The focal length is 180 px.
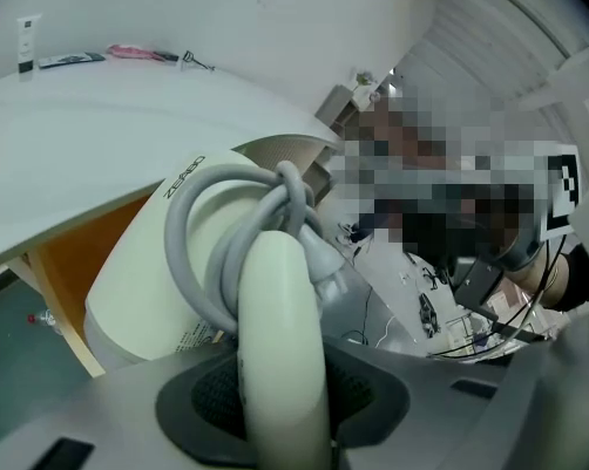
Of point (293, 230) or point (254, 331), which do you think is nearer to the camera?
point (254, 331)

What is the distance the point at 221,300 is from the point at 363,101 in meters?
2.214

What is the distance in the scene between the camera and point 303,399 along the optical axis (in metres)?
0.059

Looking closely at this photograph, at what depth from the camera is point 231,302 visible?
0.270 feet

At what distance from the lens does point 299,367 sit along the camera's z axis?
0.211 feet

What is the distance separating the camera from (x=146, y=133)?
11.1cm

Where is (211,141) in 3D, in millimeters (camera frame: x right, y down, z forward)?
(-79, -95, 155)

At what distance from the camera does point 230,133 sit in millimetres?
187

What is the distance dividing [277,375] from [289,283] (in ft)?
0.137

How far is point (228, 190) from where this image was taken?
9.6cm

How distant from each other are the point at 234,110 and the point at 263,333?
31.4 centimetres

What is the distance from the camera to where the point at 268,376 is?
0.199ft

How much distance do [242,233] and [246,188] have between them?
0.030 metres

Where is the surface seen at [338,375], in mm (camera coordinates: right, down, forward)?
(23, 68, 71)

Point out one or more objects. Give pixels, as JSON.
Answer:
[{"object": "grey cord", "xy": [195, 247]}, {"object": "open wooden drawer", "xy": [76, 268]}]

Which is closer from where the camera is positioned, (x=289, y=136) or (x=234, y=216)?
(x=234, y=216)

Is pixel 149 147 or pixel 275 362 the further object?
pixel 149 147

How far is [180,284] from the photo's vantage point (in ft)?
0.216
